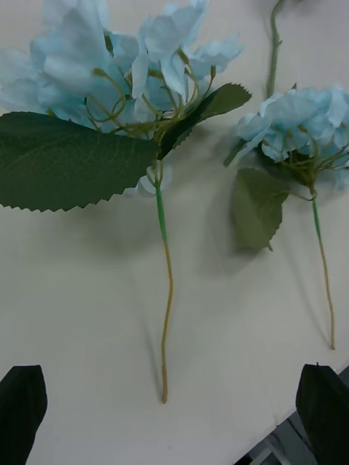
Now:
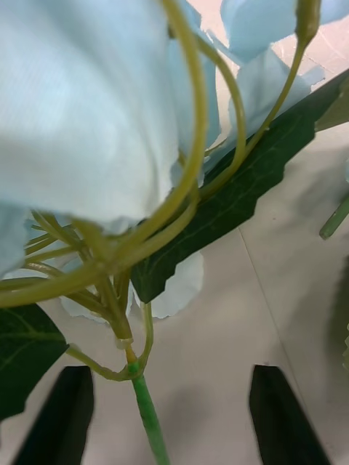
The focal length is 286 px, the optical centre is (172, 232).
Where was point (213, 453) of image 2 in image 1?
[176, 266]
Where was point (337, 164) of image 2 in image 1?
[230, 133]
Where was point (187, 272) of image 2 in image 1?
[165, 174]
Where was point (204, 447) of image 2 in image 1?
[172, 263]
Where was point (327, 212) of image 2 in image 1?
[226, 154]
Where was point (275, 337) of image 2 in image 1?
[204, 210]
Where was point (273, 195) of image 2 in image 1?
[203, 143]
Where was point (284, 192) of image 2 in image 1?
[208, 142]
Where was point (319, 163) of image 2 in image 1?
[223, 131]
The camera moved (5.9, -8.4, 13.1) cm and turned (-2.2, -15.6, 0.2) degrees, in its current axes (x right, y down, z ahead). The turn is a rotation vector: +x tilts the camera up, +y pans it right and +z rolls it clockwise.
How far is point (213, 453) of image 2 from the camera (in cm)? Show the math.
Match in image 1: (176, 266)
Lens distortion: too large to triangulate
Depth by eye ≈ 13.4 cm
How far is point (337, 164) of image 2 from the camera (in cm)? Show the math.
Match in image 1: (230, 133)
Lens distortion: small
Corrected for the turn = (230, 133) rotated by (2.2, 15.6, -0.2) degrees = (319, 109)
Disparity in y = 109 − 164 = -55 px
Pixels from centre = 109 − 232 = -123 px
Depth = (focal length × move down − pixels from centre × move ahead) ÷ disparity = (286 × (-8.4) − (-123) × 13.1) ÷ (-55) = (-2402.4 − (-1611.3)) ÷ (-55) = -791.1 ÷ (-55) = 14.4 cm
